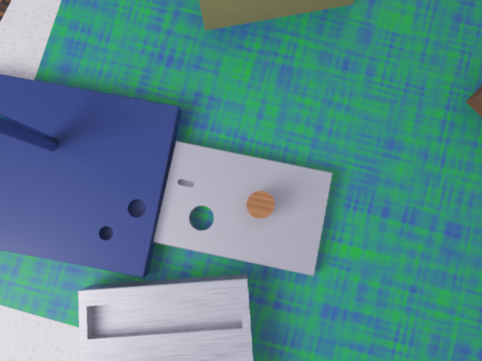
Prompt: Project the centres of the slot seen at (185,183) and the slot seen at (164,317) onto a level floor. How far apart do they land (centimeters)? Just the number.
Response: 8.7

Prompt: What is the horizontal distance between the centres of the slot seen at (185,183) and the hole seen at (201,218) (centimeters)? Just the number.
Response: 2.6

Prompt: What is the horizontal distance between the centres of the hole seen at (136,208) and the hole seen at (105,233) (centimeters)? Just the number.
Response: 2.6

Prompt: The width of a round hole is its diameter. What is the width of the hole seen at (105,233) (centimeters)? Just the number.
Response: 1.0

